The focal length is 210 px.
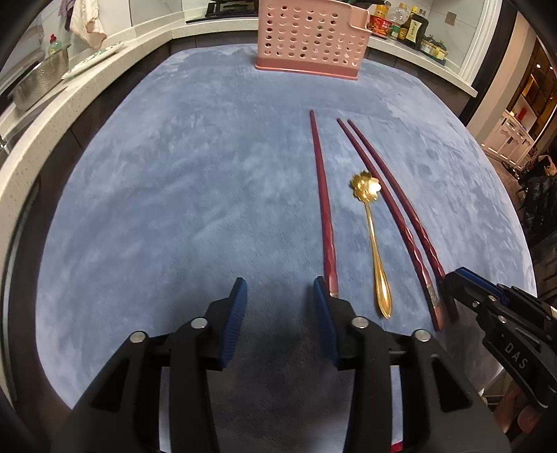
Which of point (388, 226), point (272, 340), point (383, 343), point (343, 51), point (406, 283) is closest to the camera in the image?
point (383, 343)

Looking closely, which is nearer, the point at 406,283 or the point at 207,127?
the point at 406,283

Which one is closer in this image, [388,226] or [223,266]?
[223,266]

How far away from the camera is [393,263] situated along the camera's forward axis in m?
0.144

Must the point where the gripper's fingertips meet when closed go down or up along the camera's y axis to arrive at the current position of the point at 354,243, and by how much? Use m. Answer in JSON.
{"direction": "up", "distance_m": 0.022}

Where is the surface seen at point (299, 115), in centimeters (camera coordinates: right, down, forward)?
(2.4, -12.4, 21.8)

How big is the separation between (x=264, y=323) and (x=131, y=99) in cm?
36.3

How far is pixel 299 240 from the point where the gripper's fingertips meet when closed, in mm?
34

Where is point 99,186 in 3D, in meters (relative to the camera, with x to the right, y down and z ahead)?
(-0.180, -0.039, 0.156)

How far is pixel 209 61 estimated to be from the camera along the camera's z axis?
0.304 m

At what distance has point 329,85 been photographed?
27.4 cm

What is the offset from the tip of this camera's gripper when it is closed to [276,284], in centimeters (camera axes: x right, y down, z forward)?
(-0.2, 0.2, 0.2)

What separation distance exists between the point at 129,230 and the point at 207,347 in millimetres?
124

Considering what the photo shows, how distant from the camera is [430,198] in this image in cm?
18.0

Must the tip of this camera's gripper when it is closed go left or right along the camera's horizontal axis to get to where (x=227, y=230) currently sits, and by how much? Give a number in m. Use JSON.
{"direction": "left", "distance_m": 0.036}

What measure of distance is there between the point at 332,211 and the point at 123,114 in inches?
12.04

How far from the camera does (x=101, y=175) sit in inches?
6.40

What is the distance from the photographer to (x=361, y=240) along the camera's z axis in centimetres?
15.1

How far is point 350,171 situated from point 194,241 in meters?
0.143

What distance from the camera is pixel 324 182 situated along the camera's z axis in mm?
172

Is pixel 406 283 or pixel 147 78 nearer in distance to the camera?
pixel 406 283

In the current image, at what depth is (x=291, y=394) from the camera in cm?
9.9

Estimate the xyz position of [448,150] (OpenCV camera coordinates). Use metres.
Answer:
(0.258, -0.115, 0.235)

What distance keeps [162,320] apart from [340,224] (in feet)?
0.467

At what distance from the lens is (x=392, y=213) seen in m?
0.166

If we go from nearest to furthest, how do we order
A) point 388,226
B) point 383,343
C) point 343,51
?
point 383,343, point 388,226, point 343,51

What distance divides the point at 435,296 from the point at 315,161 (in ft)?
0.506
